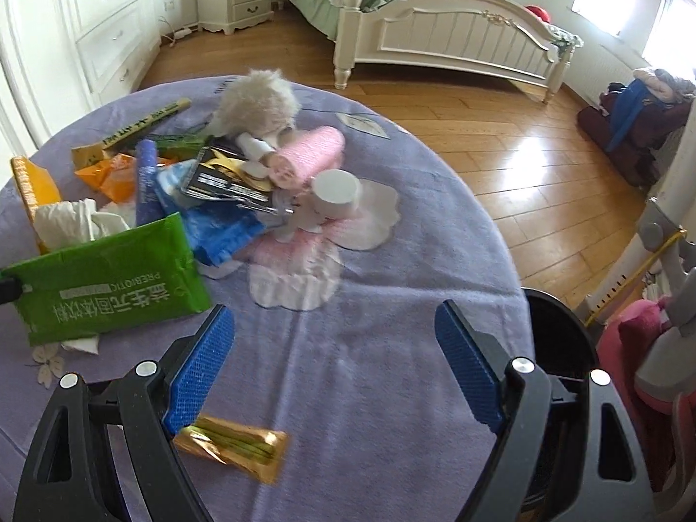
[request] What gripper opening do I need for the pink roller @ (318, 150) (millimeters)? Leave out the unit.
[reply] 30
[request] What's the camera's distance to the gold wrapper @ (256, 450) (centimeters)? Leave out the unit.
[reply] 11.3
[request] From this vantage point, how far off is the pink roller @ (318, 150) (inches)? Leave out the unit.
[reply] 8.8
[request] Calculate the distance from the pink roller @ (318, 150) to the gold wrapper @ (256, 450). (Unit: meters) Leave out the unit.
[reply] 0.201
